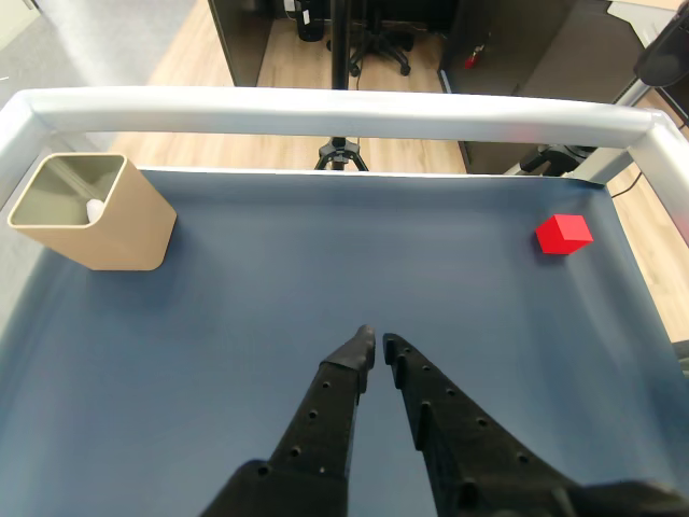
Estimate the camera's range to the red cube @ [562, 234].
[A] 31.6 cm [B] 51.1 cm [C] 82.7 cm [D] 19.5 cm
A
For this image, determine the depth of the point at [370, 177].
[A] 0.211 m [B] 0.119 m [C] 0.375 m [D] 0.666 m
C
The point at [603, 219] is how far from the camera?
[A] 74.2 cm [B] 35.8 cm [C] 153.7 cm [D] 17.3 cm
B
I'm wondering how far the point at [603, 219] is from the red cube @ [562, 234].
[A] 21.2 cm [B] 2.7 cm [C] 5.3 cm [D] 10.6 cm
D
